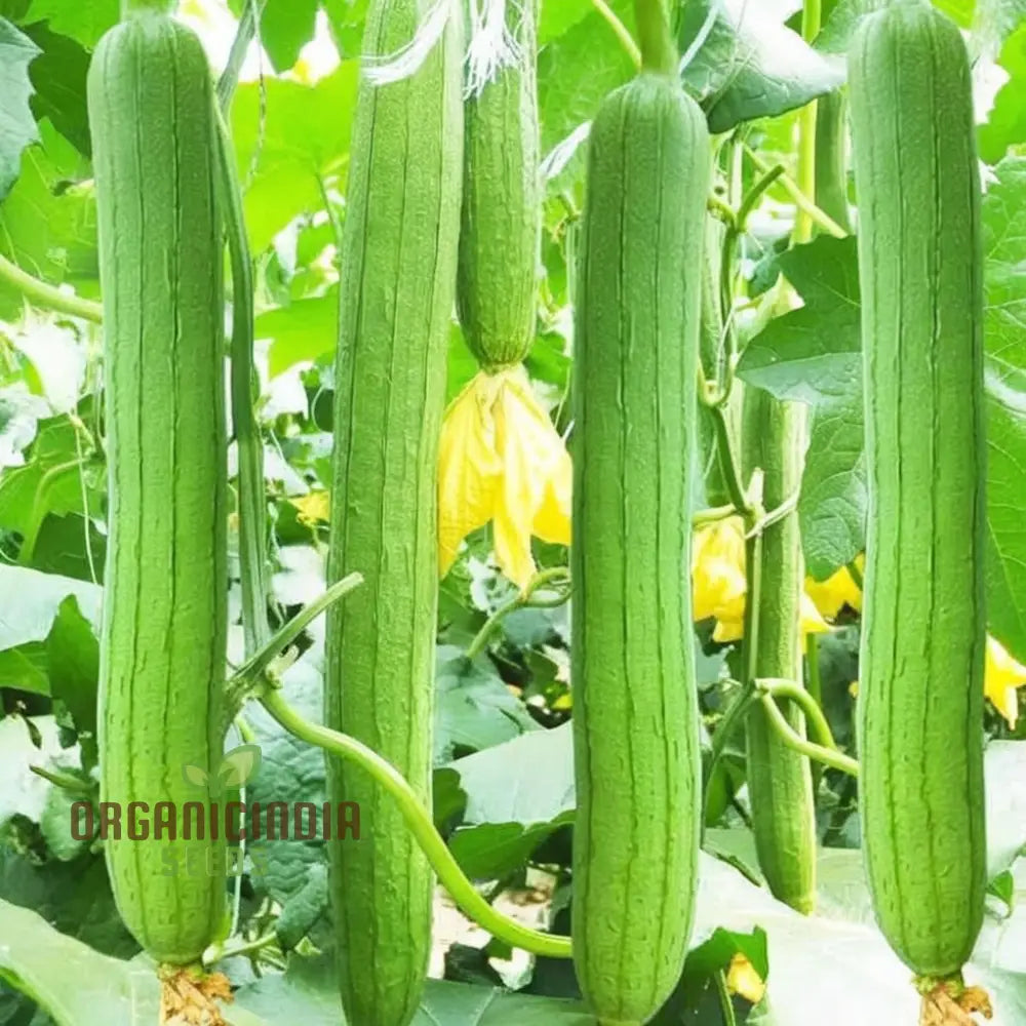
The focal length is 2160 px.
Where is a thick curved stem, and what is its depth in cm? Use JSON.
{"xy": [246, 402], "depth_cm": 83.0}
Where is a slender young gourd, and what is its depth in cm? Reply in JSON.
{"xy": [160, 470], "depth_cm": 78.8}
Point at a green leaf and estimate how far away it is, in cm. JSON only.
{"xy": [827, 388], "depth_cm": 100.1}
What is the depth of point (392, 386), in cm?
85.2
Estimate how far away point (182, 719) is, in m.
0.780
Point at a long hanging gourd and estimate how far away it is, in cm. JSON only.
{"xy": [777, 659], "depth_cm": 109.8}
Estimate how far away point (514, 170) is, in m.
0.923
